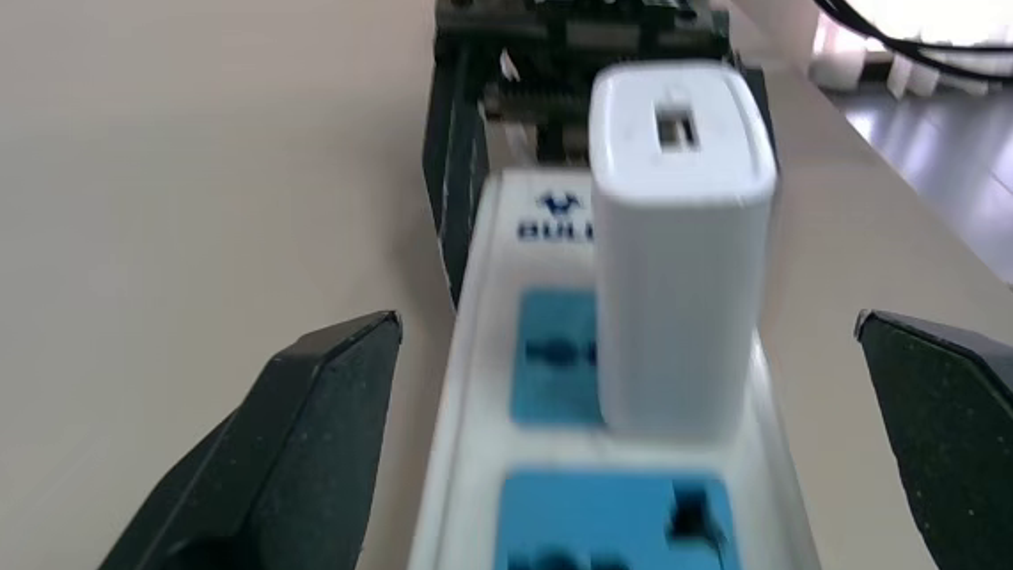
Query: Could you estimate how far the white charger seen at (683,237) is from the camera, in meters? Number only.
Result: 0.097
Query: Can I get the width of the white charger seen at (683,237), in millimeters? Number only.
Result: 25
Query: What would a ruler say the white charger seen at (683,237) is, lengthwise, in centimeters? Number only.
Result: 6.3
